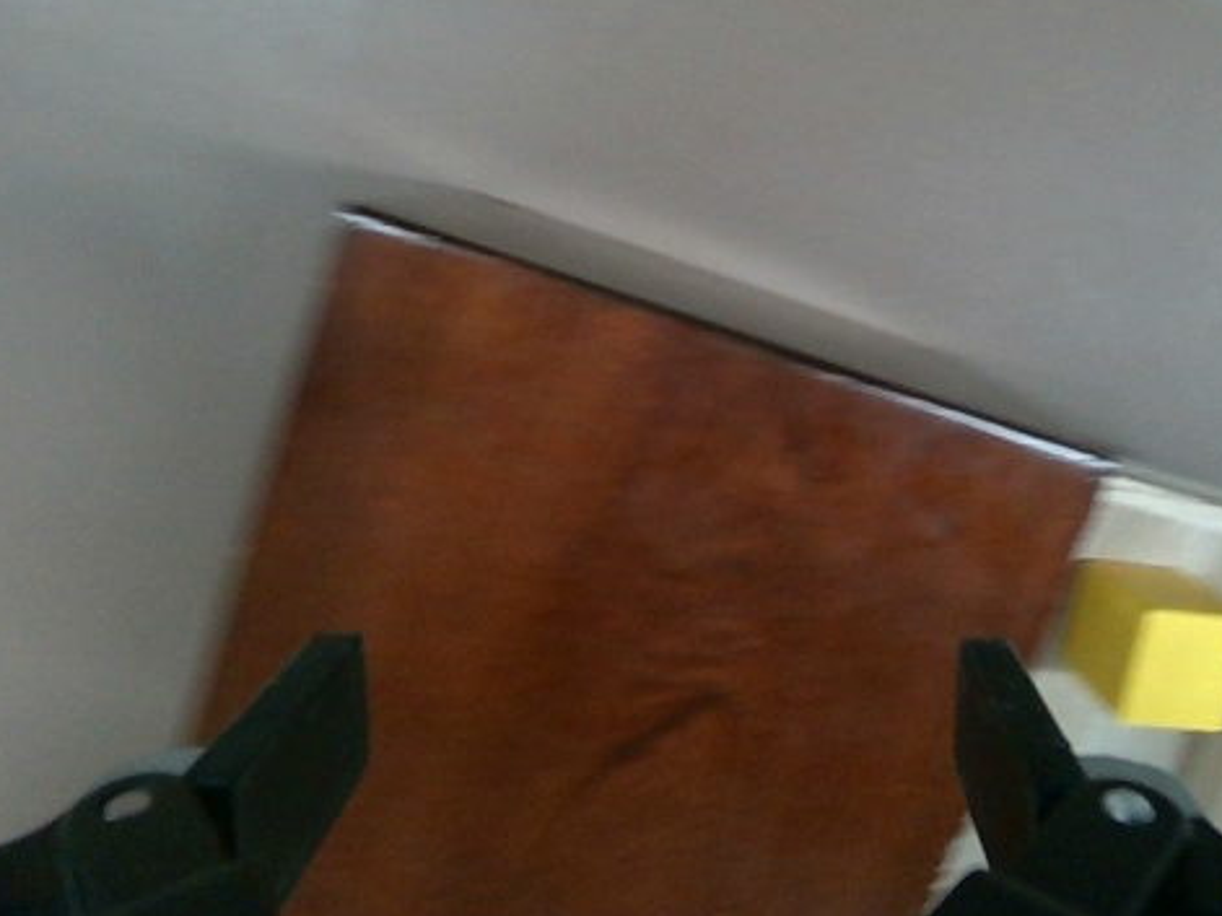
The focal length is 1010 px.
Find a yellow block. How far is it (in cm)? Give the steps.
Pixel: (1163, 647)
Opposite edges: (1146, 725), (1172, 572)
Span in the image = sqrt((1172 - 1146)^2 + (725 - 572)^2) = 155 px
Physical span: about 6.5 cm
Depth = focal length * physical span / span in the image = 1010 * 6.5 / 155 = 42.4 cm
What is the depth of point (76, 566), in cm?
52.2
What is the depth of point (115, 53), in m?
0.490
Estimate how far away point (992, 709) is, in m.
0.128
